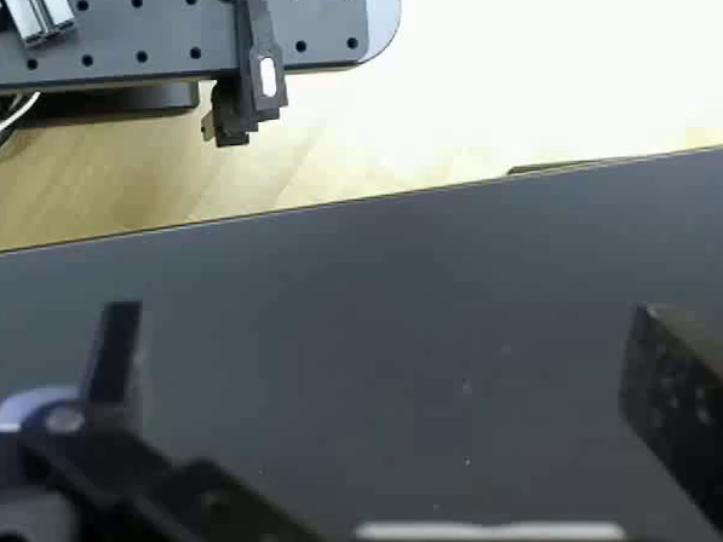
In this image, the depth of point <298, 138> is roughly 107 cm.
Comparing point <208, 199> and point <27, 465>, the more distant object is point <208, 199>.
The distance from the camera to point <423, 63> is 108 cm.
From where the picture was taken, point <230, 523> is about 9 cm away.
